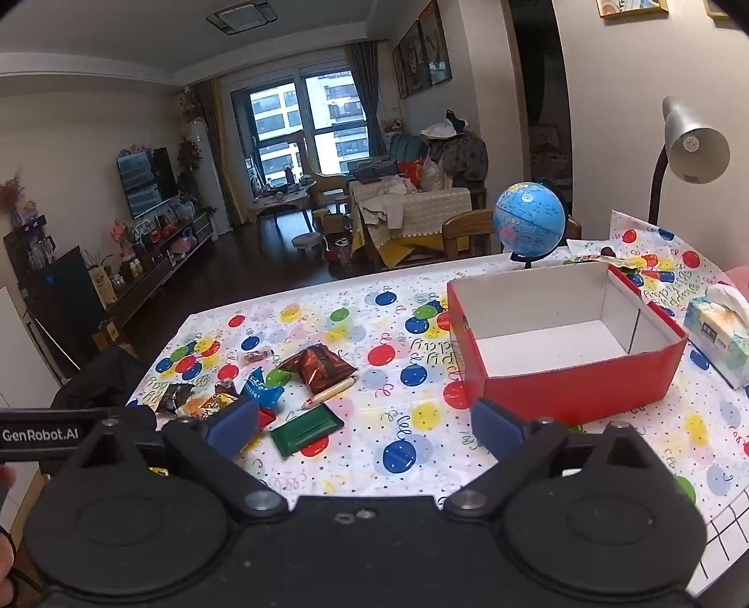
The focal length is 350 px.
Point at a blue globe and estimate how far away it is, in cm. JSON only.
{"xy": [529, 214], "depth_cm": 51.9}
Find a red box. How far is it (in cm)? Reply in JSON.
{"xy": [568, 343], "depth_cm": 47.6}
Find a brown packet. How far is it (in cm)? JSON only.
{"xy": [321, 368], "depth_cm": 47.6}
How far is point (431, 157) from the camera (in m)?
2.249
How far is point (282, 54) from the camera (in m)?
3.333
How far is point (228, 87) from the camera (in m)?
3.848
